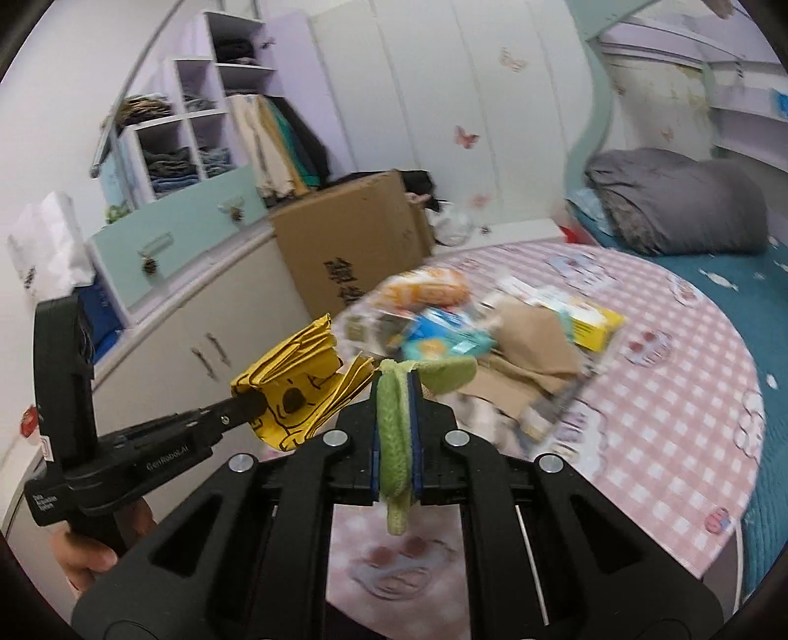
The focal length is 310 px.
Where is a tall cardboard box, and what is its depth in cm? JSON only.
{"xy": [348, 236], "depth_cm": 101.4}
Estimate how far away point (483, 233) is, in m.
1.483
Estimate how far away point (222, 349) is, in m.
0.825
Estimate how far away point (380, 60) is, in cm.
120.2
